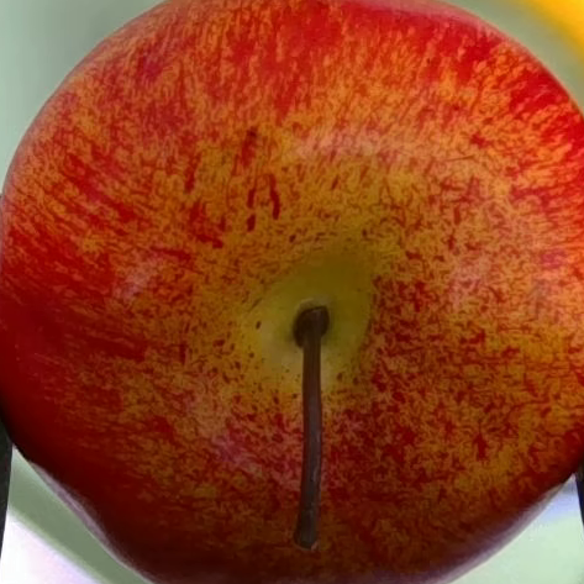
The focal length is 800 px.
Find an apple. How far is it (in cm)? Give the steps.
Position in the image: (309, 298)
Edge pixels: (79, 515), (536, 59)
Size in the image = √((536 − 79)² + (515 − 59)²) = 646 px
Physical size ≈ 6.6 cm
Distance = focal length × physical size ÷ size in the image = 800 × 6.6 ÷ 646 = 8.2 cm
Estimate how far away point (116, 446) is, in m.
0.079
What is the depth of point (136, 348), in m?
0.076
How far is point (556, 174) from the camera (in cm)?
7.7
